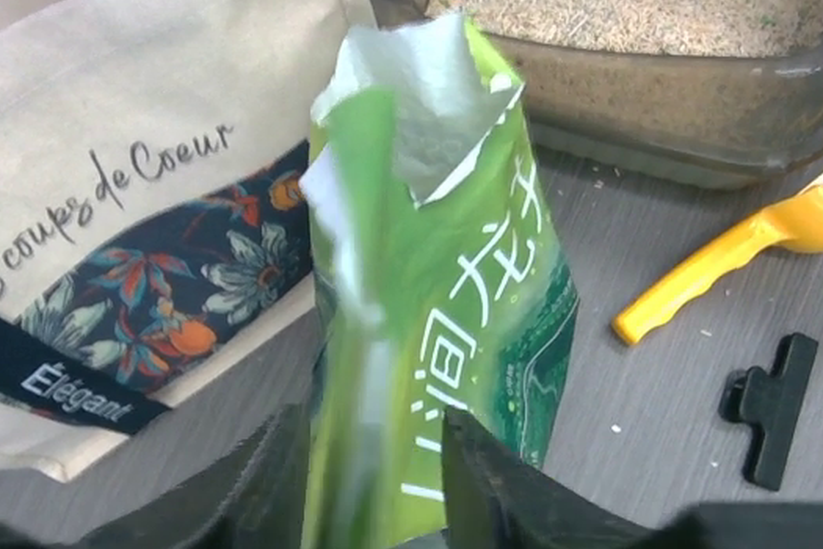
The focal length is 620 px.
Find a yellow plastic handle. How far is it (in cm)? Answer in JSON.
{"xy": [732, 251], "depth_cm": 38.3}
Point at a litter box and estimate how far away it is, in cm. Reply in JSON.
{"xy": [725, 123], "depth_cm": 35.0}
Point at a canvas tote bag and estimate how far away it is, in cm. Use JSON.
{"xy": [97, 236], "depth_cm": 32.2}
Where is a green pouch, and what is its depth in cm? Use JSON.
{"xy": [453, 157], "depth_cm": 21.7}
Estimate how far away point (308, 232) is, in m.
0.378
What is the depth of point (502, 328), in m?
0.263
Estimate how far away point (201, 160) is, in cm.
30.1
